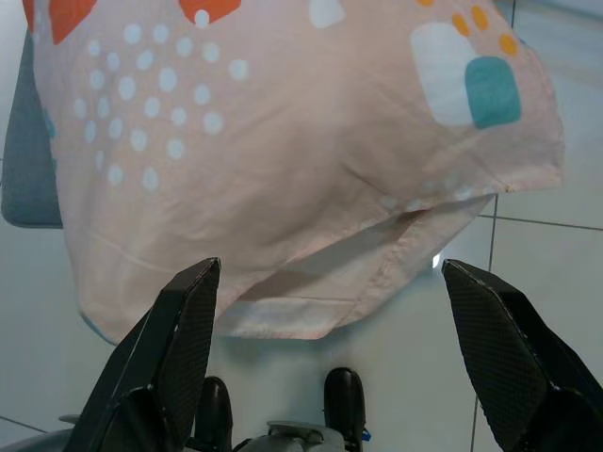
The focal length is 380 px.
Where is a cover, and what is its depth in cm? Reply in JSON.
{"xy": [325, 298], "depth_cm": 40.4}
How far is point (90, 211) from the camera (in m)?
0.281
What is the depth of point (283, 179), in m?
0.271
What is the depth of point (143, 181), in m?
0.265
